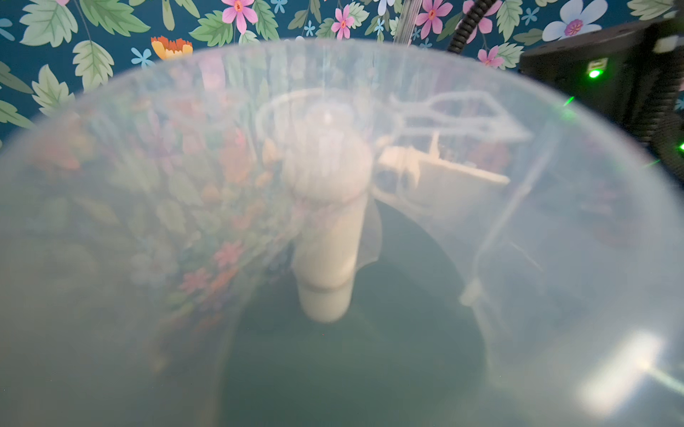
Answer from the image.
Prompt: Estimate the camera's range to the surface at (268, 31).
A: 31 cm B: 49 cm
Response: B: 49 cm

Prompt: I need the actual distance from the surface at (264, 24) to the surface at (283, 21), not the on-screen one.
A: 4 cm B: 3 cm
Response: A: 4 cm

Prompt: Please tell me the depth of the surface at (98, 23) as seen from the camera.
A: 34 cm B: 16 cm C: 7 cm
Response: A: 34 cm

